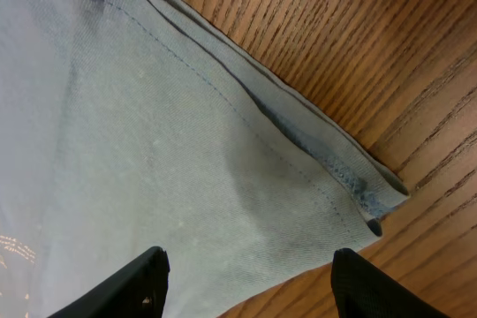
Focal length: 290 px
Distance the end effector must still advance to come level with the fabric located at (148, 145)? about 6.2 cm
From the wrist camera's point of view, how high or low is the fabric located at (148, 145) relative to the gripper's aim? up by 1.7 cm
Should the jaws be shifted right to match up with the fabric located at (148, 145)? Answer yes or no. no
